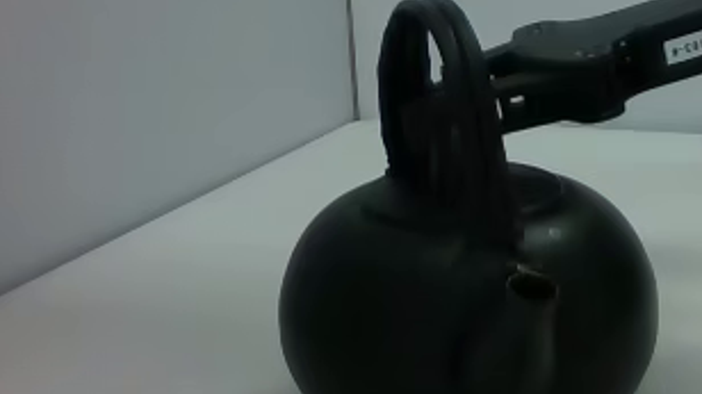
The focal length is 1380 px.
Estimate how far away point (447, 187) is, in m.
0.442
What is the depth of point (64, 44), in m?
0.702
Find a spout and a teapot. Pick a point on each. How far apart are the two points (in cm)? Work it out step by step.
Spout: pixel (513, 354), depth ≈ 42.3 cm
Teapot: pixel (468, 306), depth ≈ 42.4 cm
Gap in the image plane ≈ 2.0 cm
Depth gap = 42.4 − 42.3 = 0.1 cm
Total distance = √(gap in the image plane² + depth gap²) = √(2.0² + 0.1²) = 2.0 cm
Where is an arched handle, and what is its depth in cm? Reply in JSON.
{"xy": [443, 130], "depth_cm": 44.1}
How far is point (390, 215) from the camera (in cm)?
45.8
